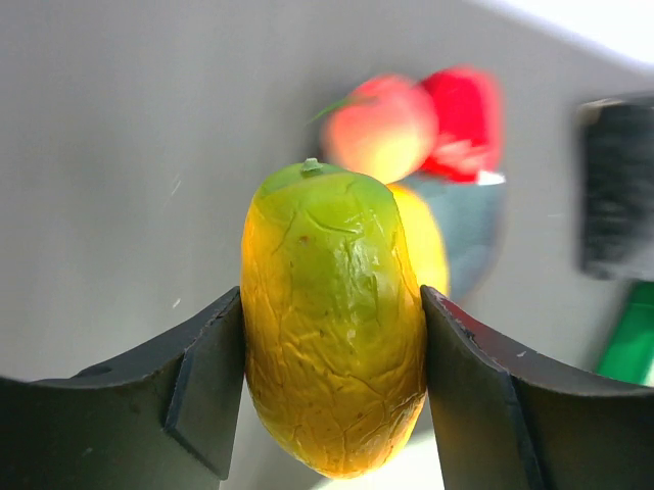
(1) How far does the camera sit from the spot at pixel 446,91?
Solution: About 30.6 centimetres.
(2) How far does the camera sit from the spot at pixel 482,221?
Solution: About 39.6 centimetres.
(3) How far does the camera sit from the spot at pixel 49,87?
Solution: About 24.5 centimetres.
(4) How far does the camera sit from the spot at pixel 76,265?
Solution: About 25.4 centimetres.
